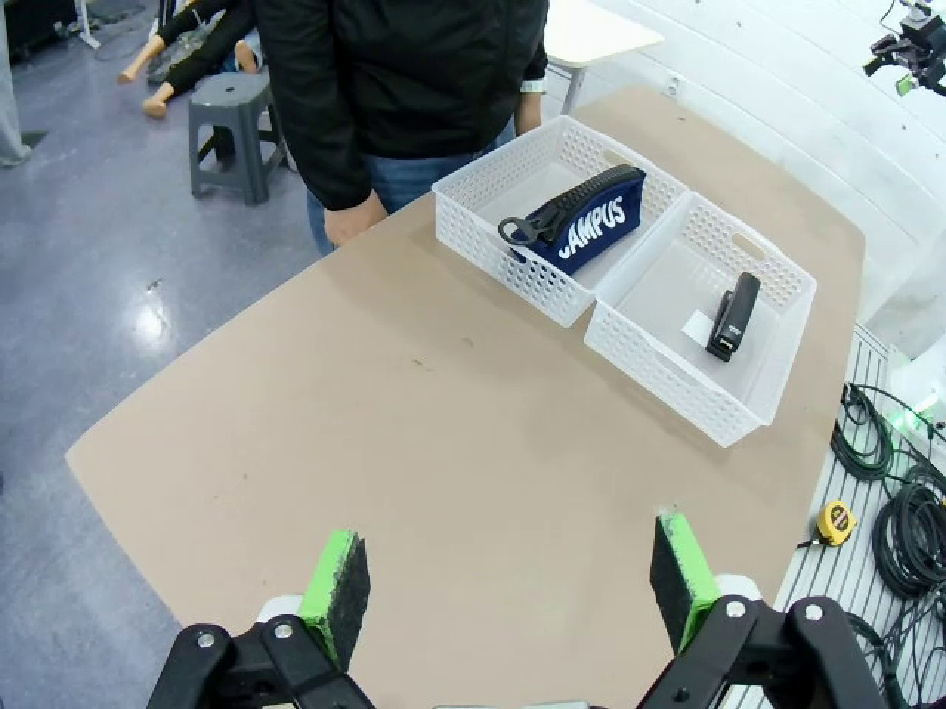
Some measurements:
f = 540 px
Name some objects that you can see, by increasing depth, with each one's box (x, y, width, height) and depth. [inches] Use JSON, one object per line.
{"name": "black stapler", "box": [705, 272, 55, 90], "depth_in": 22.6}
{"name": "navy blue pencil case", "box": [498, 165, 148, 110], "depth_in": 23.7}
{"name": "yellow tape measure", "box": [816, 501, 41, 46], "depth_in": 23.7}
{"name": "white table", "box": [723, 326, 223, 383], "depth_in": 23.8}
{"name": "white plastic basket", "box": [585, 193, 232, 253], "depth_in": 25.9}
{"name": "white plastic basket", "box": [433, 117, 254, 209], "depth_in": 28.8}
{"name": "white table", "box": [544, 0, 120, 114], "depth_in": 44.5}
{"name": "gray plastic stool", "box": [189, 74, 96, 131], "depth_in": 61.3}

